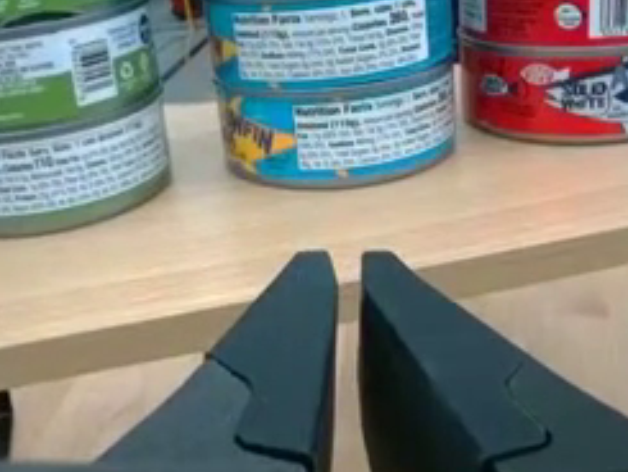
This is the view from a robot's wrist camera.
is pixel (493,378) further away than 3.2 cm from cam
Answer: Yes.
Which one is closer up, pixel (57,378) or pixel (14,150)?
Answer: pixel (57,378)
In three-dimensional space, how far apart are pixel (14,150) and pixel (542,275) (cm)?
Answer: 16.3
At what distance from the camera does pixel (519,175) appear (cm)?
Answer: 28.4
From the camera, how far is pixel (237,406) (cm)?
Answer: 6.8
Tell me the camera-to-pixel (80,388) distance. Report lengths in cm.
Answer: 44.5
